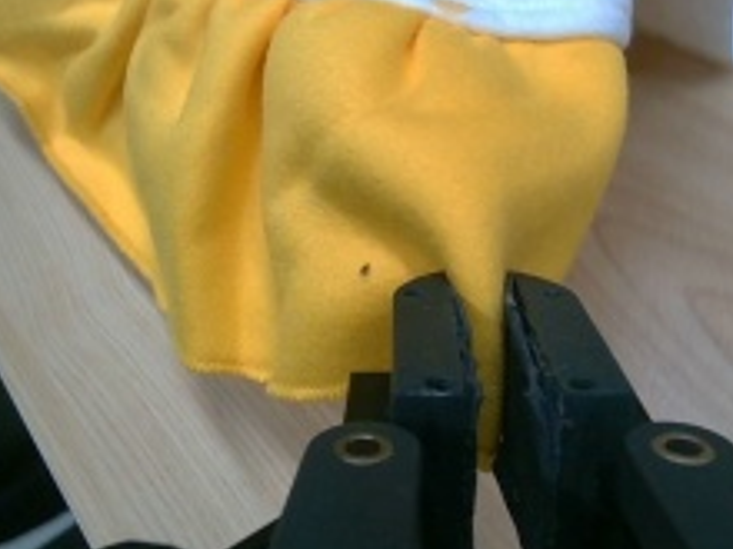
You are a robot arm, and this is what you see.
Q1. Give the range difference of the yellow ruffle at (378, 138) relative to the point at (318, 470). [mm]
A1. 31 millimetres

Q2. camera to the point at (381, 430) longer than camera to the point at (681, 71)? Answer yes or no.
A2. no

Q3. Which lies at the greater depth: the point at (618, 514) or the point at (441, 164)?
A3. the point at (441, 164)

Q4. In terms of depth, which comes first from the camera: the point at (264, 364) or the point at (441, 374)?
A4. the point at (441, 374)

